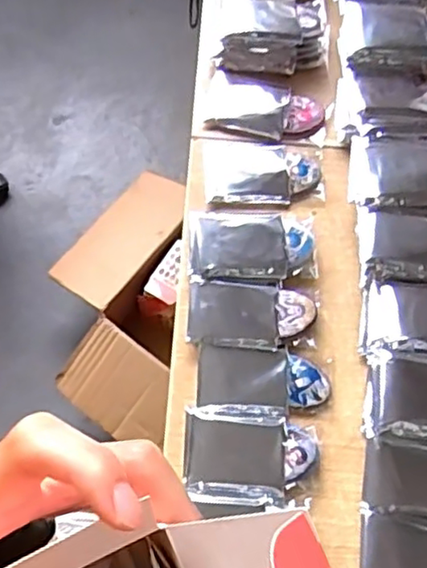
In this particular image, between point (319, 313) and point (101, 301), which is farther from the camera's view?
point (101, 301)

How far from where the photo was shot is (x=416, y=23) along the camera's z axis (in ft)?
2.619

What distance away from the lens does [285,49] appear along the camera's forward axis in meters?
0.832

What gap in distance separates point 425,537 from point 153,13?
60.35 inches

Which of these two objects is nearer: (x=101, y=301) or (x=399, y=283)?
(x=399, y=283)

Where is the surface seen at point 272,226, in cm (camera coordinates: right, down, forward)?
(7.1, -7.0, 77.8)

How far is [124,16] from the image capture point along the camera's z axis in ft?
5.773

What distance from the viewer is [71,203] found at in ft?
5.214

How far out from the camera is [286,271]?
75.3cm

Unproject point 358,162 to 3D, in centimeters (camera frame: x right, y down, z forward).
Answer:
(17.5, -14.7, 78.5)

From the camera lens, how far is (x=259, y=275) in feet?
2.454

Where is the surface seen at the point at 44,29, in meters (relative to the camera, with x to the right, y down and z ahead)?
(-0.470, -0.704, 1.765)

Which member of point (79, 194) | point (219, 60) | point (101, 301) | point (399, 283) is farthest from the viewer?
point (79, 194)

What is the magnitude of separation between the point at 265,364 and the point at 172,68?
1.176 m

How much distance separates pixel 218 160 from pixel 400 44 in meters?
0.257

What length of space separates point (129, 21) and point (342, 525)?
1.497m

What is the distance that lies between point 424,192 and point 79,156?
42.86 inches

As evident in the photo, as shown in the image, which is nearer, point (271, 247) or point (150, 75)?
point (271, 247)

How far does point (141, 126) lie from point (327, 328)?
105.0 centimetres

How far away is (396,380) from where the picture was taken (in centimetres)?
68.6

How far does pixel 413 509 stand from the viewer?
651mm

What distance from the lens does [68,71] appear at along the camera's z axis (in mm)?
1709

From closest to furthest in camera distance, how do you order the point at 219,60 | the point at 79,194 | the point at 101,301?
1. the point at 219,60
2. the point at 101,301
3. the point at 79,194
